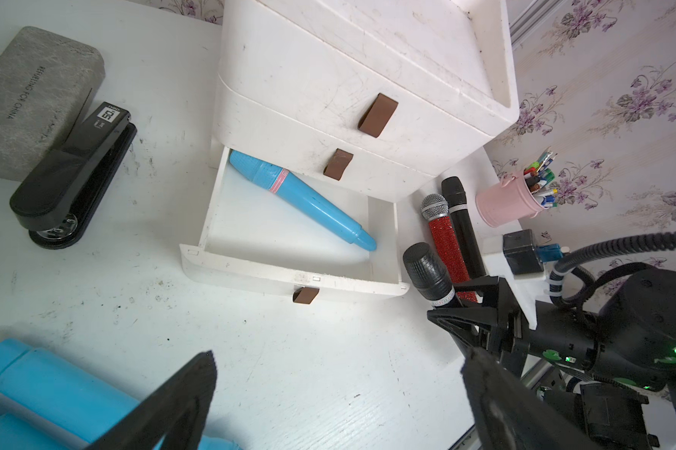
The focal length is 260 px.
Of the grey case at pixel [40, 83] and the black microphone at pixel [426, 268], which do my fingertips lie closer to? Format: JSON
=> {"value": "black microphone"}
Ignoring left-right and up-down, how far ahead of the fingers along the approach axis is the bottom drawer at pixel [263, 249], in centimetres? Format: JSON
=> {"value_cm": 22.3}
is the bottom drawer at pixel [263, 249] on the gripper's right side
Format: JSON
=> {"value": false}
